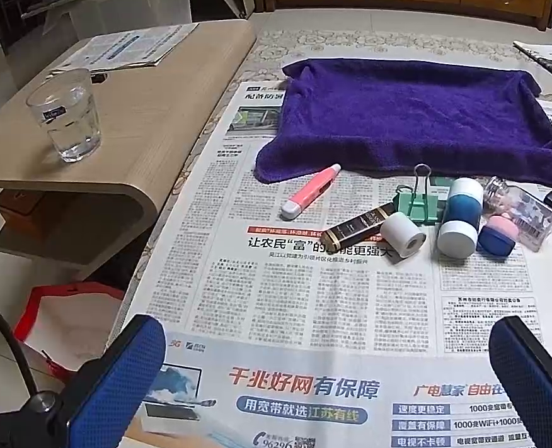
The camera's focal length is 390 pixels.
Quick one: depth of the low wooden side table near x=156, y=124 (centimeters)?
Answer: 45 centimetres
Distance between the spot at x=207, y=363 and the pink pen near x=311, y=192 please
(Unit: centimeters)
Answer: 19 centimetres
Is the dark tube near x=355, y=226 further back in the scene than the red-handled bag near x=69, y=324? (Y/N)
Answer: N
Which lies at the greater depth: the white roll near x=402, y=235 or the pink pen near x=311, y=192?
Answer: the pink pen
Any idea how far the low wooden side table near x=156, y=124 is from the blue-and-white bottle near x=459, y=215 (centimeters)?
Answer: 36 centimetres
Guess how far the spot at x=373, y=355 is from the lens. (Unit: centimeters)
Answer: 27 centimetres
Please tell me the depth of the blue-and-white bottle near x=459, y=215 as seen from the camera. (Unit: centimeters)
Answer: 31 centimetres
From where this photo was taken, how far away is the spot at x=114, y=258 (centimeters)?
Answer: 52 centimetres
